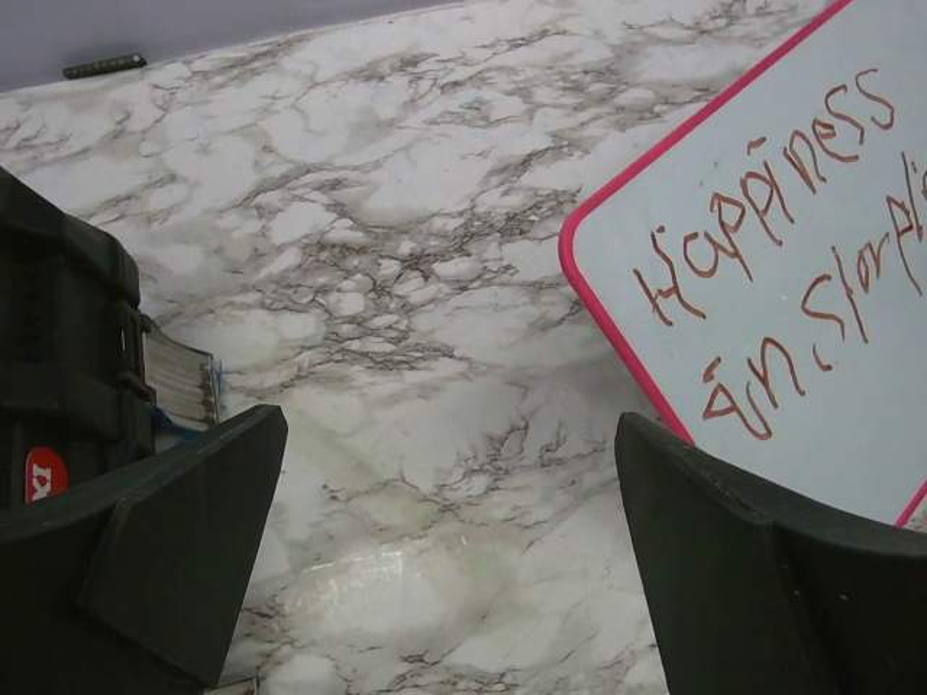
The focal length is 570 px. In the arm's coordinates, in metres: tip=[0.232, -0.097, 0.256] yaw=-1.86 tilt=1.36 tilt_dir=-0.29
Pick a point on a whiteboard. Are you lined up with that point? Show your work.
Whiteboard: at (748, 267)
Going straight down, the gripper lands at: (462, 561)
Gap right in the image: about 0.160 m
Gap up in the image: about 0.134 m
Image right, in the arm's axes = (cos(yaw), sin(yaw)) = (cos(-1.86), sin(-1.86)) = (-0.285, -0.958)
Image up, in the arm's axes = (-sin(yaw), cos(yaw)) = (0.958, -0.285)
Move = gap right * image right + gap up * image up = 0.160 * (-0.285, -0.958) + 0.134 * (0.958, -0.285) = (0.083, -0.191) m
Goal = tip + move = (0.232, -0.097) + (0.083, -0.191) = (0.315, -0.288) m
Distance to move = sqrt(0.083^2 + (-0.191)^2) = 0.208 m
Lined up (within 0.02 m)? 0.208 >= 0.02, so no
